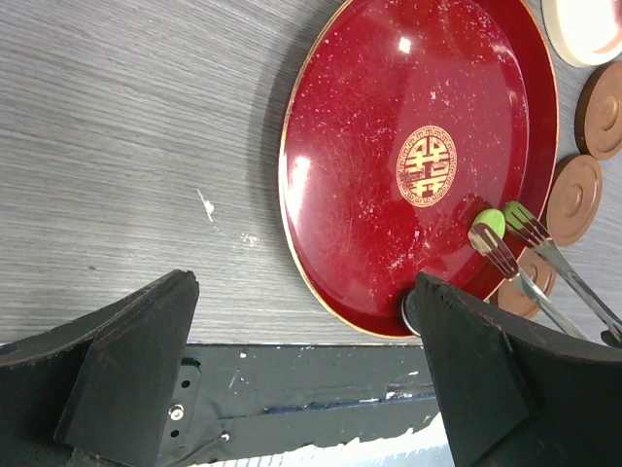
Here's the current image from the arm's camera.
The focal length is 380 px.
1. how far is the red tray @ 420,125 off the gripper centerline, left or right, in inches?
3.8 inches to the right
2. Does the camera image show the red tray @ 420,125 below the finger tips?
no
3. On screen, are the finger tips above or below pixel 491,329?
above
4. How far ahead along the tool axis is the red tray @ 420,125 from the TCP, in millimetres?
~191 millimetres
